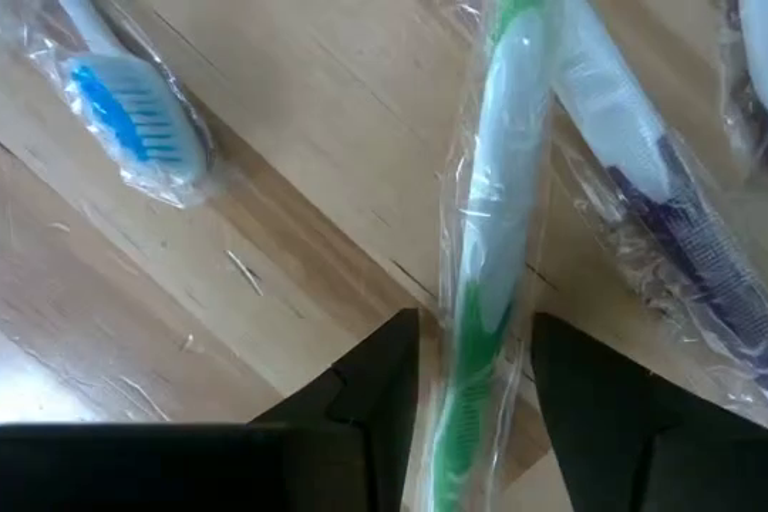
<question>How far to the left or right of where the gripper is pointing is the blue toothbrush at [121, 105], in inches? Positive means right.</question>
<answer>-3.0</answer>
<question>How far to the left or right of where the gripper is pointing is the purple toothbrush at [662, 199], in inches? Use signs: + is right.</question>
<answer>+1.4</answer>
